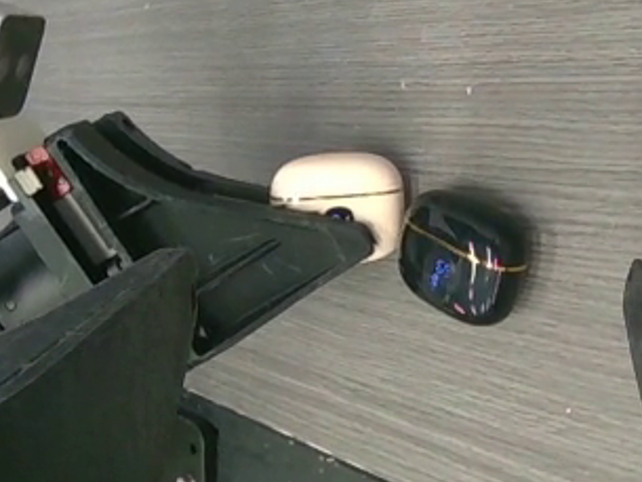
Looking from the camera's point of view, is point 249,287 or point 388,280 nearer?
point 249,287

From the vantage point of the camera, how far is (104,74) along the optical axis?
51.7cm

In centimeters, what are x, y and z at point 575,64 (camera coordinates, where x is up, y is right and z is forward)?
(6.1, 8.8, 27.4)

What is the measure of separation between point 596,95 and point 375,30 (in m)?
0.109

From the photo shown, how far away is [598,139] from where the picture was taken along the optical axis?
27.1cm

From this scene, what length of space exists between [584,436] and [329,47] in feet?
0.640

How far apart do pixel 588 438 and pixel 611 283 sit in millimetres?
58

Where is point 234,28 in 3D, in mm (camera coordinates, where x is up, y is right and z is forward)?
(107, -43, 415)

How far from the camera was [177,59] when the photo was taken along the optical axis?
45.6cm

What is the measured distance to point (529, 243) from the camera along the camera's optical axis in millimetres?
298

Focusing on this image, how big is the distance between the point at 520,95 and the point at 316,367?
0.172 metres

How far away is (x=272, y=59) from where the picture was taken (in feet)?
1.300

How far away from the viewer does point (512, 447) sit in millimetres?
316

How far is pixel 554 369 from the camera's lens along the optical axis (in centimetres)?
29.7

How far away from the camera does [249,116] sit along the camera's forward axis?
41.4 centimetres

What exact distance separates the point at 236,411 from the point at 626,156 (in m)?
0.268

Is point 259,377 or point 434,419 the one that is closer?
point 434,419

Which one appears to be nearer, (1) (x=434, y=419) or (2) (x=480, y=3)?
(2) (x=480, y=3)

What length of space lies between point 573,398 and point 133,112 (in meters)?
0.316

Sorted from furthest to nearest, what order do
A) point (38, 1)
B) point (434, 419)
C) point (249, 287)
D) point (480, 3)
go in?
point (38, 1), point (434, 419), point (249, 287), point (480, 3)

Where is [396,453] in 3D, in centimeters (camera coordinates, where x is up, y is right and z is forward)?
(-9.2, 3.4, 36.5)

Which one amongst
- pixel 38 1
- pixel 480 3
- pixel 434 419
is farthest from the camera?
pixel 38 1

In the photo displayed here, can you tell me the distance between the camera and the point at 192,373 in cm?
48.2
